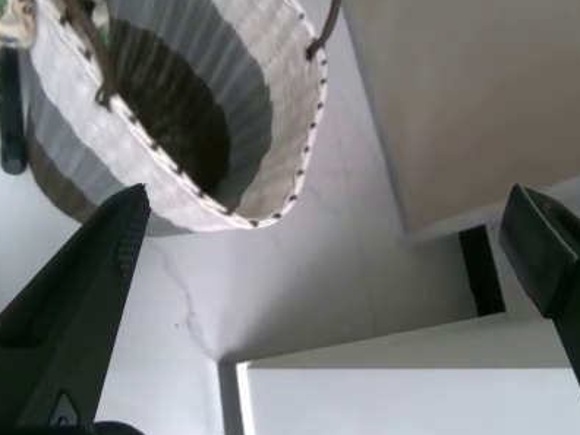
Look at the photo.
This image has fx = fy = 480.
So how far away from us is the spot at pixel (113,21) in this picture (millimetres)?
Answer: 834
in the picture how much farther away the spot at pixel (318,330) is than the spot at pixel (254,13)
Use millimetres.
Answer: 354
Could you check which is nearer to the camera, the spot at pixel (400,199) or the spot at pixel (472,85)?
Answer: spot at pixel (472,85)
